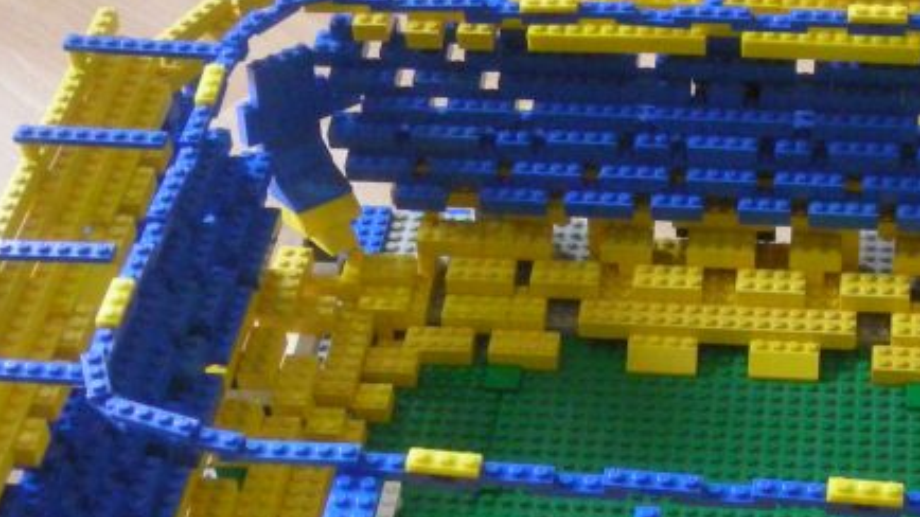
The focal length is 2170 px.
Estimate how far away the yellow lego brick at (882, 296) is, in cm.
99.0
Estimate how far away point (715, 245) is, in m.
0.999
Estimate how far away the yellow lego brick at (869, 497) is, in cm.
68.6
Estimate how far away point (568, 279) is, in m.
1.010
